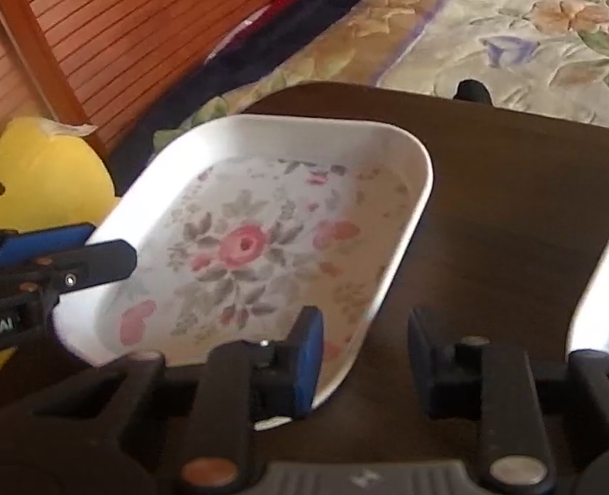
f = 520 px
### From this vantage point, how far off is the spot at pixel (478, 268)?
7.3 inches

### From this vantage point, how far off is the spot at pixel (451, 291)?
7.2 inches

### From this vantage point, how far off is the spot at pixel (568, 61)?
25.8 inches

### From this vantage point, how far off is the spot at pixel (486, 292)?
7.0 inches

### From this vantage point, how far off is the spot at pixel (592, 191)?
7.4 inches

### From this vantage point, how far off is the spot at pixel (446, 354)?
3.8 inches

